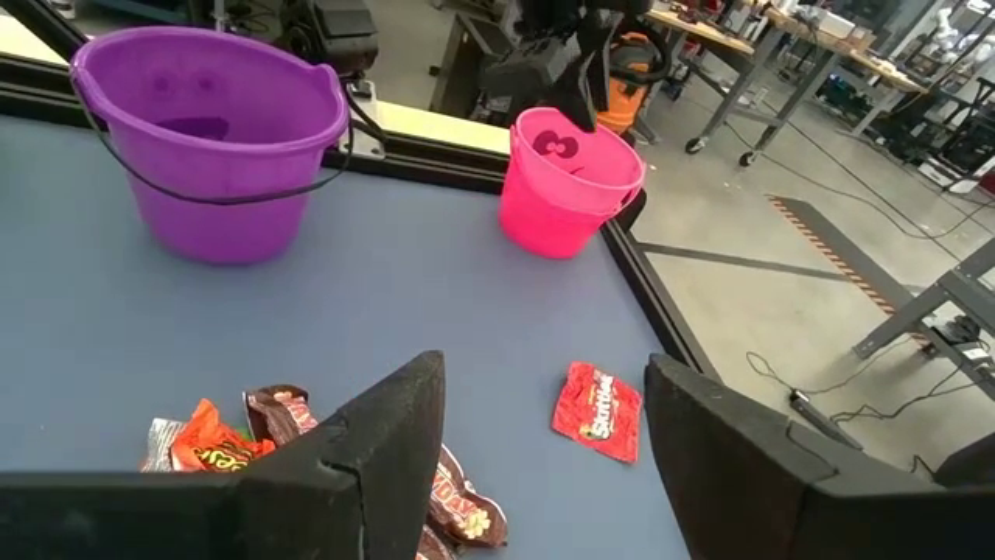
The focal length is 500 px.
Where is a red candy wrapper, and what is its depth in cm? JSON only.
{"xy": [596, 417], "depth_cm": 41.8}
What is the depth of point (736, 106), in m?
3.524
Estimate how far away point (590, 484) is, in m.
0.379
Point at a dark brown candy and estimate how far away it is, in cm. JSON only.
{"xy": [464, 514], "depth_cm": 30.8}
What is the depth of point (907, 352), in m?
2.547
